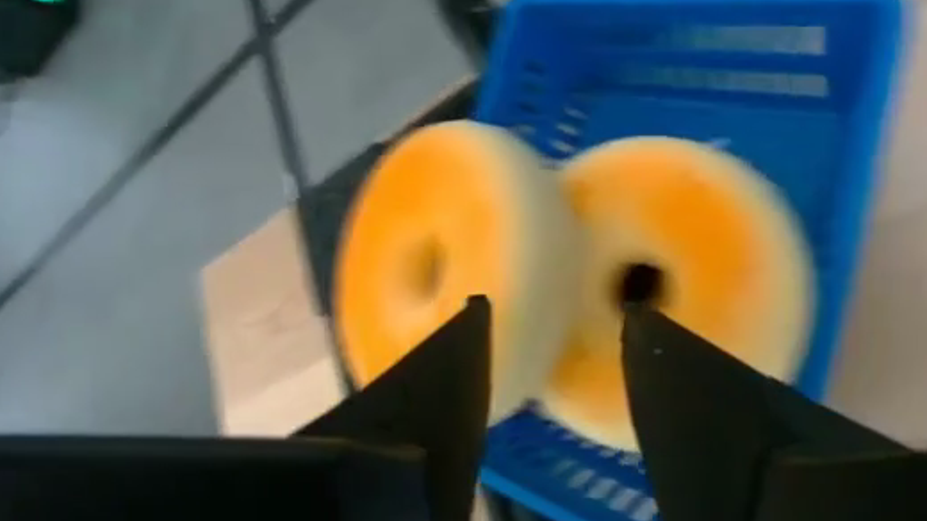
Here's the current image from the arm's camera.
In the robot's wrist image, does the tool tip move up or down to aim at the blue basket at pixel (781, 97)?
(1) down
(2) up
Answer:
2
distance left right from fingers to the blue basket at pixel (781, 97)?
(1) 8.2 cm to the right
(2) 8.2 cm to the left
Answer:
1
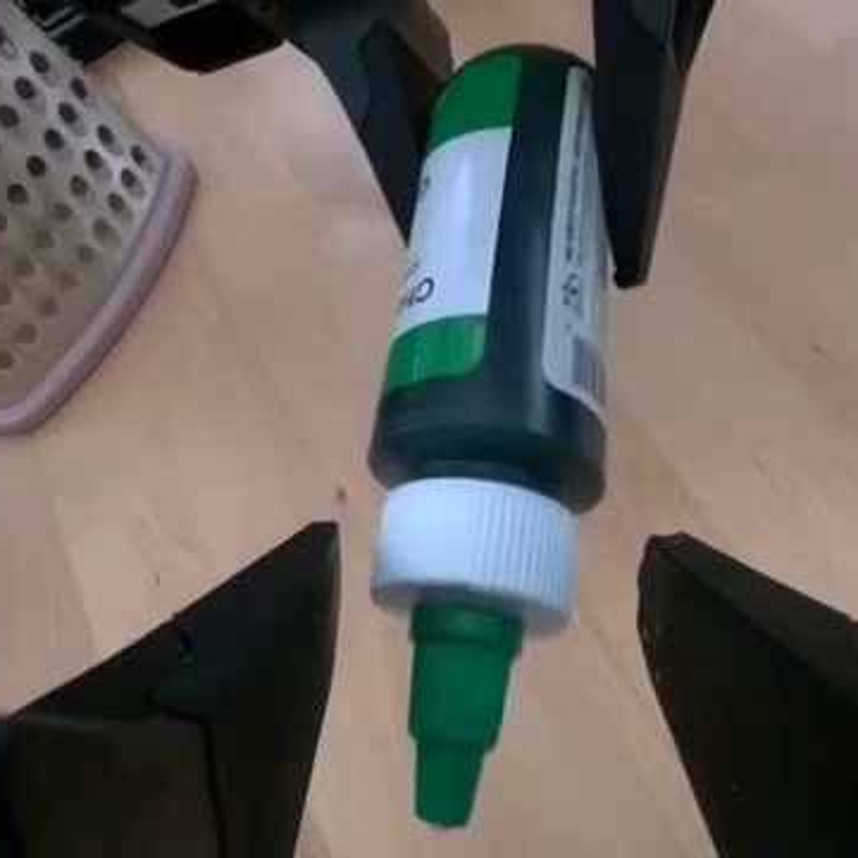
distance left right from fingers to the nozzle at pixel (456, 699)?
Answer:
0.6 cm to the left
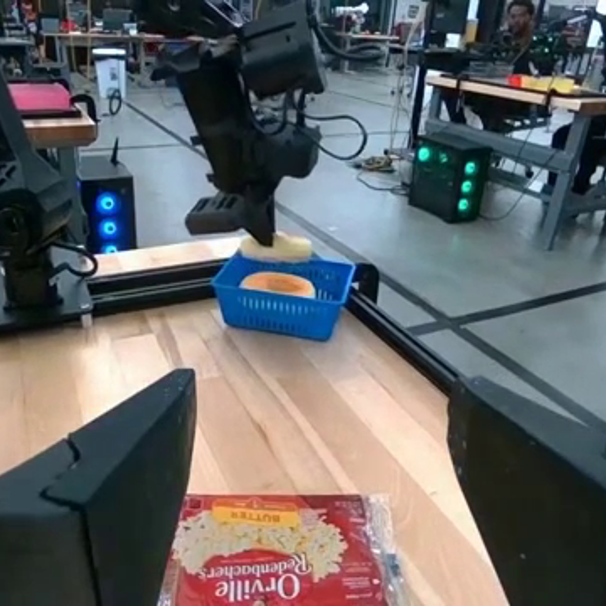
distance left right from fingers to the popcorn packet at pixel (281, 551)?
Answer:
0.6 cm to the left
